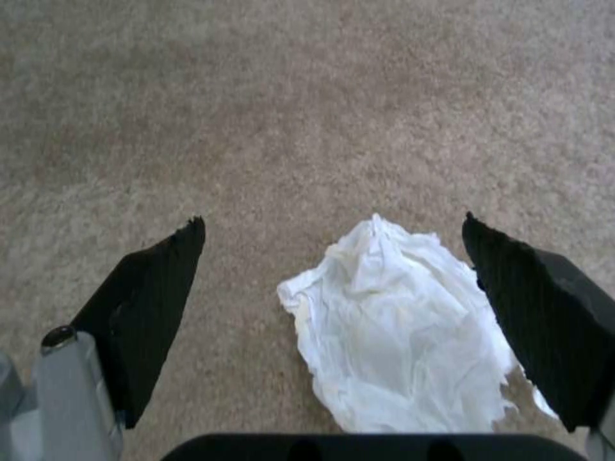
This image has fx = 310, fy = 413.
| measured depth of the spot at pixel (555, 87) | 0.232 m |
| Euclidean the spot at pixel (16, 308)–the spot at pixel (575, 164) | 0.339 m |
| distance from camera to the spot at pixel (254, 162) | 0.213 m |
